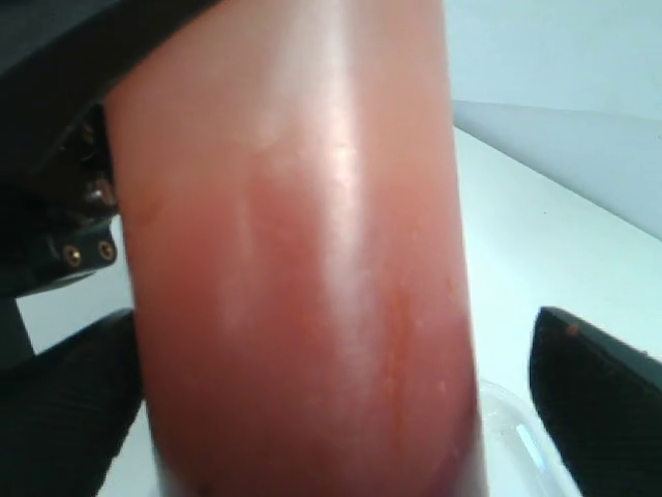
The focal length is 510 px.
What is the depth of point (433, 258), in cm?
8.5
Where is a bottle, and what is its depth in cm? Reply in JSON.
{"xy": [281, 137], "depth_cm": 7.6}
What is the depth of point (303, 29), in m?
0.075
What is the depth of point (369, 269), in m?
0.079
